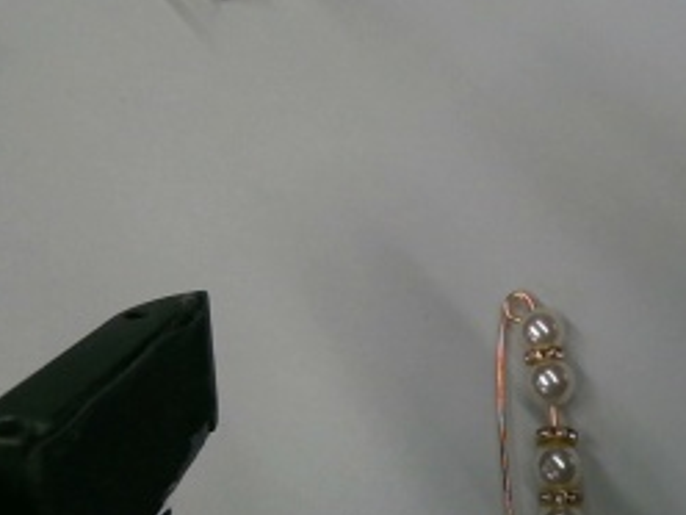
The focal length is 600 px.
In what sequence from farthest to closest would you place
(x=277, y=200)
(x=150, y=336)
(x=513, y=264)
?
(x=277, y=200) > (x=513, y=264) > (x=150, y=336)

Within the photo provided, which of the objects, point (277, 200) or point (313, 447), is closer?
point (313, 447)

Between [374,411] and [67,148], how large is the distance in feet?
0.46

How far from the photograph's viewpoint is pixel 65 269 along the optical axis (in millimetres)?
200

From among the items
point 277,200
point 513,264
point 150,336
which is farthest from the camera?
point 277,200

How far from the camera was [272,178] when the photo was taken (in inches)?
7.31

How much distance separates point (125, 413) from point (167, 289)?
11.7 cm

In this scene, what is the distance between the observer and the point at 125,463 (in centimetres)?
7.1

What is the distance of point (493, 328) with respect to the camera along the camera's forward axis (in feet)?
0.49

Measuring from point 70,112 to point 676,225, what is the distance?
0.648ft

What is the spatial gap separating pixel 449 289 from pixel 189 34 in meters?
0.13

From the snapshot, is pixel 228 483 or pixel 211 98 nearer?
pixel 228 483

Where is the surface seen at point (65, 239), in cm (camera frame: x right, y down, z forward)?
(-8.6, -0.6, 20.4)

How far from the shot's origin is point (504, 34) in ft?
0.58

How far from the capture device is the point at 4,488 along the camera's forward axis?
60mm

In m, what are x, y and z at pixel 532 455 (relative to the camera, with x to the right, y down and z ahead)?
(0.045, 0.047, 0.136)

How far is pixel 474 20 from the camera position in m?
0.18

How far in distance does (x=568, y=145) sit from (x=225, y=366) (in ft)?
0.37

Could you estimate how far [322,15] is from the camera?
7.90 inches

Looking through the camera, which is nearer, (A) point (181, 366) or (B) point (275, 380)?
(A) point (181, 366)

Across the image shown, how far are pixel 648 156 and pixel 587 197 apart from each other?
2.0 cm

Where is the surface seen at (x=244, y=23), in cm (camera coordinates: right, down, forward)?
(-3.2, -7.9, 21.1)

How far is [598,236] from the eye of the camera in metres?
0.15
